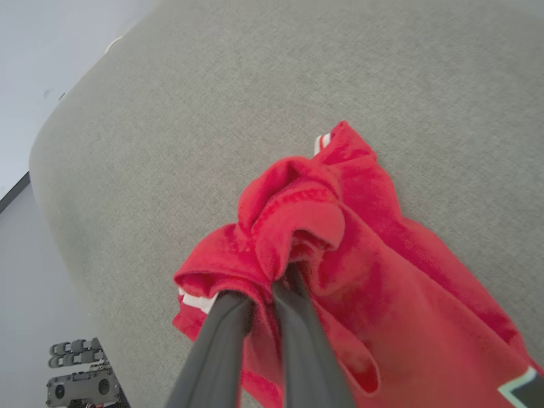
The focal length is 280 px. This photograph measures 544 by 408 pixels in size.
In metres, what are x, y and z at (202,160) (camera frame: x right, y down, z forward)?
(-0.064, -0.040, 0.253)

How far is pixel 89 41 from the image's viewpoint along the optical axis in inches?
32.47

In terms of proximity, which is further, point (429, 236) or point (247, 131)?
point (247, 131)

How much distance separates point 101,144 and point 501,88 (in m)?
0.383

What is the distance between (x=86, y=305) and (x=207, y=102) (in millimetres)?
236

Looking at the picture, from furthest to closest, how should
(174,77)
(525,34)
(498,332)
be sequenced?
(174,77) > (525,34) > (498,332)

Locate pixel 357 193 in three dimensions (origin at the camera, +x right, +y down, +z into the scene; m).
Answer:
(0.053, -0.006, 0.175)

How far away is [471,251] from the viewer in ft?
0.561

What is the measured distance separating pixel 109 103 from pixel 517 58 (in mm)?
411

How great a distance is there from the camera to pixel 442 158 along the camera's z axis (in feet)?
0.640

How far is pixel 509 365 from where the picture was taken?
12.9 cm

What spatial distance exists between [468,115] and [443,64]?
0.053 meters

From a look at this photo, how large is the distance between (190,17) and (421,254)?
379 mm

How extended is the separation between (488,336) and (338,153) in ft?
0.417

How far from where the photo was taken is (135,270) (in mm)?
251

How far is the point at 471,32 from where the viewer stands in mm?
234

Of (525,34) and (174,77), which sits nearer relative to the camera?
(525,34)

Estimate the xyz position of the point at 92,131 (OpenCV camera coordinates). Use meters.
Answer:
(-0.221, -0.090, 0.333)

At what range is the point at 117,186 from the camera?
286mm

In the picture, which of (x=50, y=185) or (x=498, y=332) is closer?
(x=498, y=332)

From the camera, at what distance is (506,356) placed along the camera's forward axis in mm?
129

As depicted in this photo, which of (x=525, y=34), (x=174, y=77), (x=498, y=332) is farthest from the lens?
(x=174, y=77)

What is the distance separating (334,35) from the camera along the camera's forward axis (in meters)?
0.264
